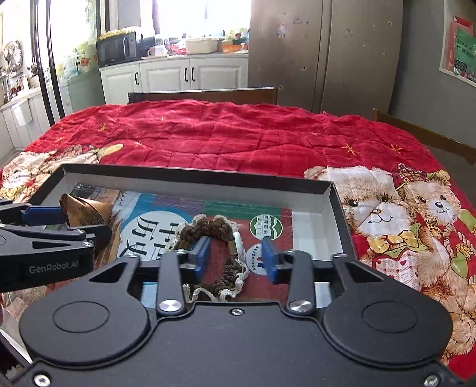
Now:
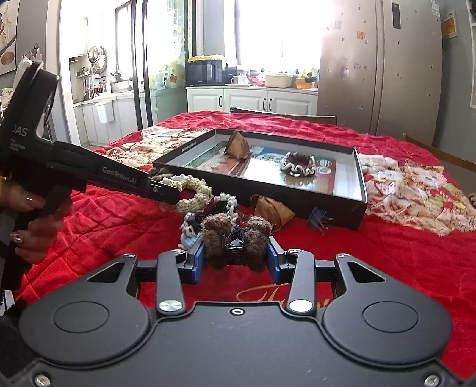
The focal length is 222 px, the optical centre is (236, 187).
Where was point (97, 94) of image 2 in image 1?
[16, 94]
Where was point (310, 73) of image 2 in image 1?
[238, 34]
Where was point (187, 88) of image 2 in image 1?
[101, 70]
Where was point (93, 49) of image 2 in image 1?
[8, 45]
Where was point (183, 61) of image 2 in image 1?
[94, 40]
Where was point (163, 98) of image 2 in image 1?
[75, 87]
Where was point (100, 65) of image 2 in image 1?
[16, 61]
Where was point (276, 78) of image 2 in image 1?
[199, 43]
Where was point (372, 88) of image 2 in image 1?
[317, 46]
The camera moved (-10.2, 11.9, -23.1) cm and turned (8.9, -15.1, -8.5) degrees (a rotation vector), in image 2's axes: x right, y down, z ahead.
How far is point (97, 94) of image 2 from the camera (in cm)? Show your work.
Same point in image 1: (16, 94)
Lens distortion: too large to triangulate
Depth by eye ≈ 298.5 cm
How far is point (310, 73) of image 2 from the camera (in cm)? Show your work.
Same point in image 1: (238, 34)
Lens distortion: too large to triangulate
Depth by eye ≈ 174.5 cm
